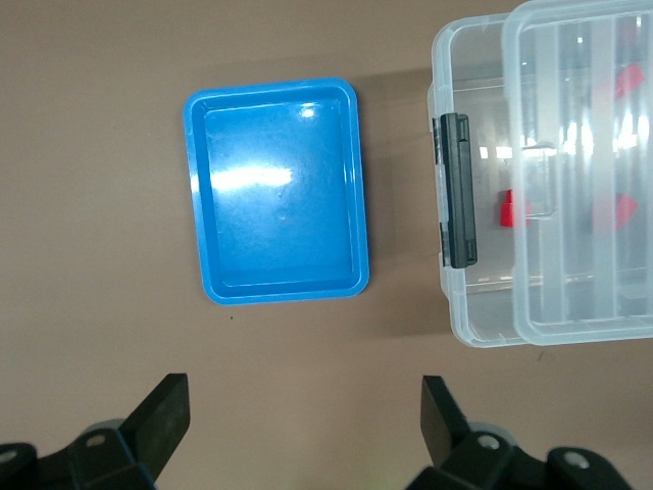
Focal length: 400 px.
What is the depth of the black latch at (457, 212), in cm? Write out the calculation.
Physical size ≈ 17.6 cm
Edges: (450, 113), (461, 267)
Size in the image = √((461 − 450)² + (267 − 113)²) = 154 px
Depth = focal length × physical size / size in the image = 400 × 17.6 / 154 = 45.7 cm
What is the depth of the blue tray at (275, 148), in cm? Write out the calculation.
Physical size ≈ 33.0 cm
Edges: (268, 84), (286, 300)
Size in the image = √((286 − 268)² + (300 − 84)²) = 217 px
Depth = focal length × physical size / size in the image = 400 × 33.0 / 217 = 60.8 cm
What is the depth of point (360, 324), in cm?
65.7
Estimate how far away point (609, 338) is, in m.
0.470
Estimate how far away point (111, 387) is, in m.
0.681
